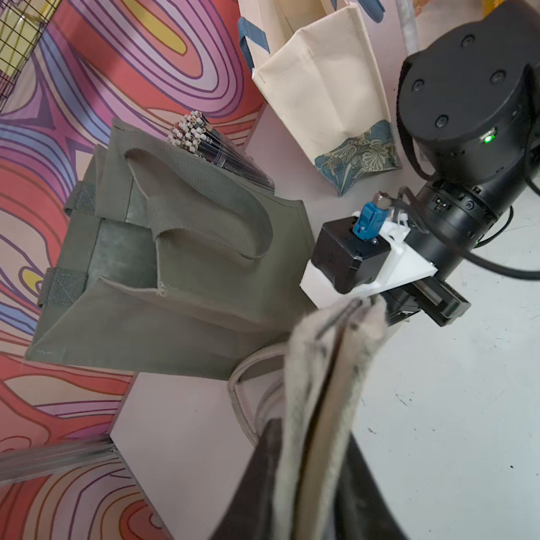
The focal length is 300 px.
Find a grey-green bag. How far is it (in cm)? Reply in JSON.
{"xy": [172, 291], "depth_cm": 26.8}
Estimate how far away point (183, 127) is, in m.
0.447
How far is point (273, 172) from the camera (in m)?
0.606
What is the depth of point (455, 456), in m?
0.350
